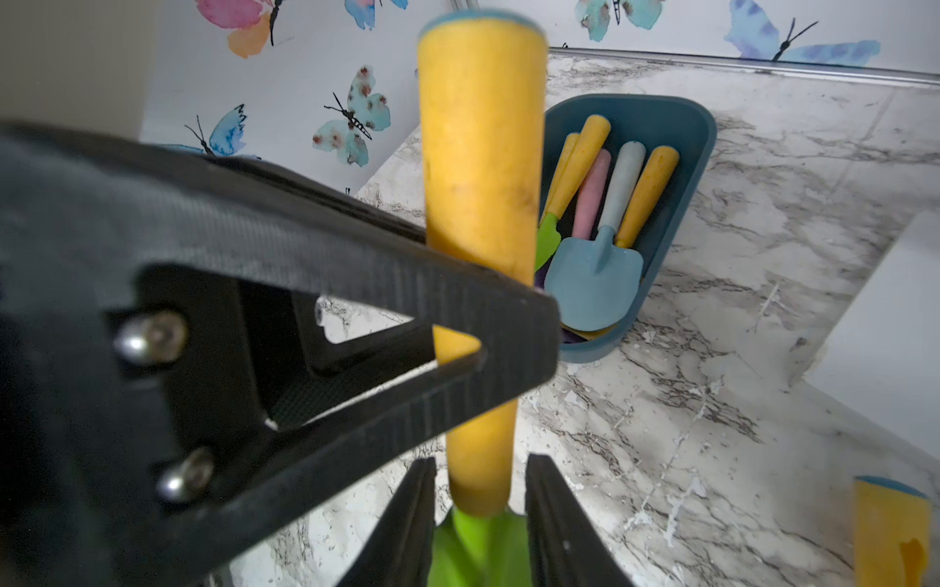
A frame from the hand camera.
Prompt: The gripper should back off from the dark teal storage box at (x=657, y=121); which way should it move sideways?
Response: Left.

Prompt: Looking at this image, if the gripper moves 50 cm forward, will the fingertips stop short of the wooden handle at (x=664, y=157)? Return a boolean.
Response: False

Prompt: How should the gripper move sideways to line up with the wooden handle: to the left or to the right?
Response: Right.

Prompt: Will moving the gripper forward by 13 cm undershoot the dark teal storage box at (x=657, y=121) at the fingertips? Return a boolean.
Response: True

